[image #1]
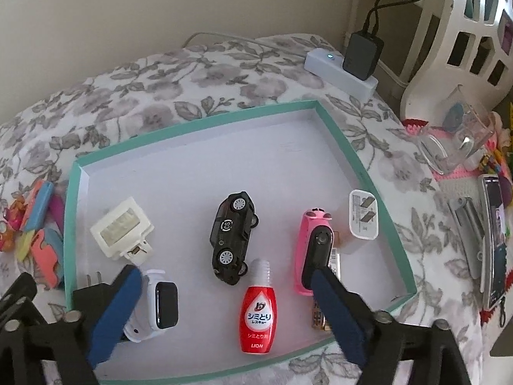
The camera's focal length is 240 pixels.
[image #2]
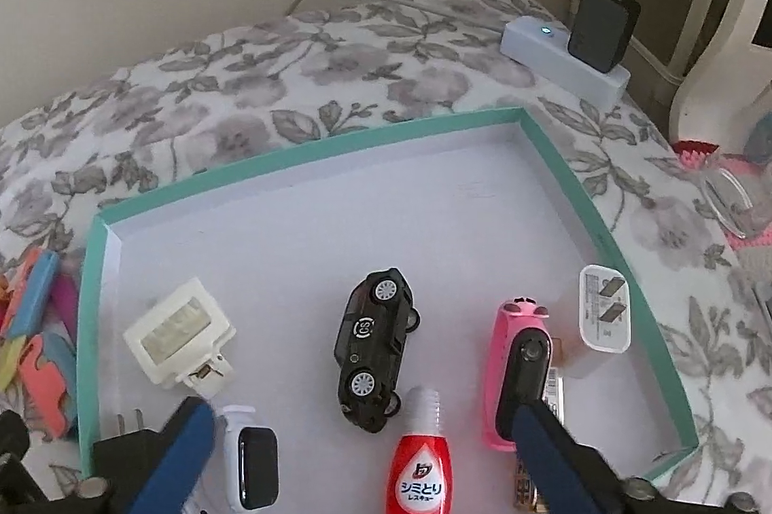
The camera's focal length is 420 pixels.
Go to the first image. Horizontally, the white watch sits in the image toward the left.
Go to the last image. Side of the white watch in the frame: left.
